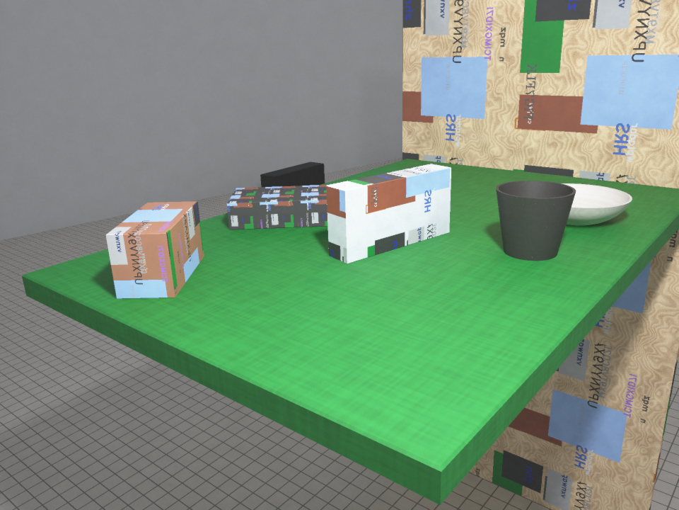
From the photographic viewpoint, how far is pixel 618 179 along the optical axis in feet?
3.464

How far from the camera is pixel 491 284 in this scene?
640mm

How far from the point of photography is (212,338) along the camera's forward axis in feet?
1.782

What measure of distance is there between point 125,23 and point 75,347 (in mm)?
2263

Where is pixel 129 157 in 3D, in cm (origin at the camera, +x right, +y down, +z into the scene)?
(-134.0, -62.1, 378.5)

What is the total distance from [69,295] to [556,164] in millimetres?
874

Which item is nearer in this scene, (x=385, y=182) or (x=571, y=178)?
(x=385, y=182)

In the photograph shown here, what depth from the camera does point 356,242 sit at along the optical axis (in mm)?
713

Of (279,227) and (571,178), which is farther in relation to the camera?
(571,178)

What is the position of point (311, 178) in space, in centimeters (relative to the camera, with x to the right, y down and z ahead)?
(-18.5, -50.3, 391.6)

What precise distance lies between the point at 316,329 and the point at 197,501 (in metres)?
1.047

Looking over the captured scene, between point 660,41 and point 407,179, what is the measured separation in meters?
0.545

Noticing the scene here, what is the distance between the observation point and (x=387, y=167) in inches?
48.89

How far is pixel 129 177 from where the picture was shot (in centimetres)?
381.5

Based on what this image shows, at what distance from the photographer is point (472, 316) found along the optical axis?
0.568 m

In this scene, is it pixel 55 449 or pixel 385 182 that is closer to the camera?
pixel 385 182

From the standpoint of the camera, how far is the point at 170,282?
24.68 inches
